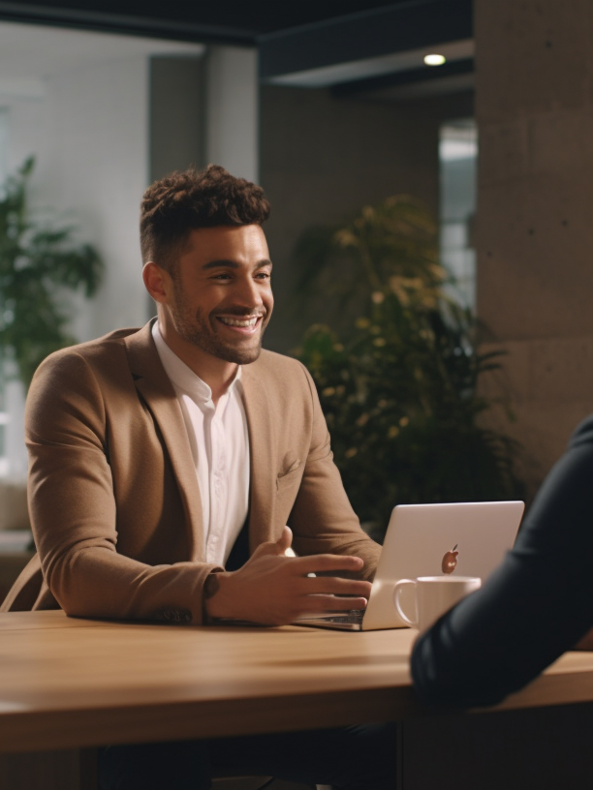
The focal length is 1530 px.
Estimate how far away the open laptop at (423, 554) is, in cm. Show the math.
Opposite edges: (311, 626), (517, 500)
Real span ≈ 34.0 cm
Span in the image = sqrt((517 - 311)^2 + (626 - 500)^2) = 241 px
Depth = focal length * real span / span in the image = 1530 * 34.0 / 241 = 215.9 cm
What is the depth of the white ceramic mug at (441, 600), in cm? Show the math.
Opposite edges: (393, 590), (481, 583)
Real span ≈ 11.2 cm
Span in the image = sqrt((481 - 393)^2 + (590 - 583)^2) = 88 px
Depth = focal length * real span / span in the image = 1530 * 11.2 / 88 = 194.7 cm
